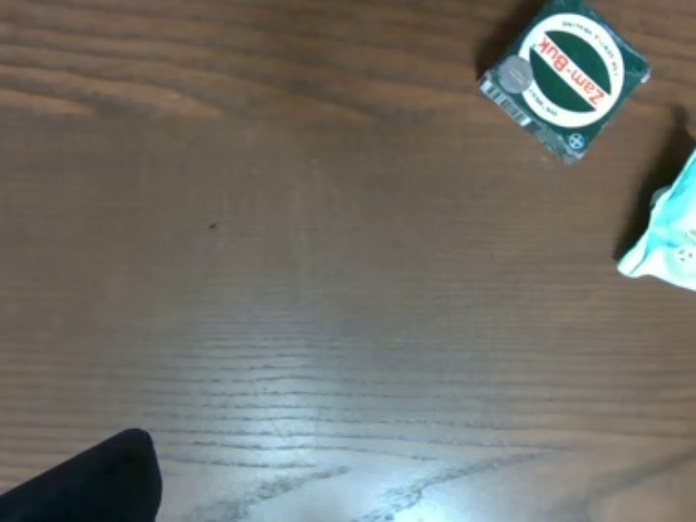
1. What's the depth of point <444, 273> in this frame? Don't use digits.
twelve inches
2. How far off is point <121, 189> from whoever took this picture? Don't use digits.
twelve inches
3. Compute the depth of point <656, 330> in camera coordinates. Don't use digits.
twelve inches
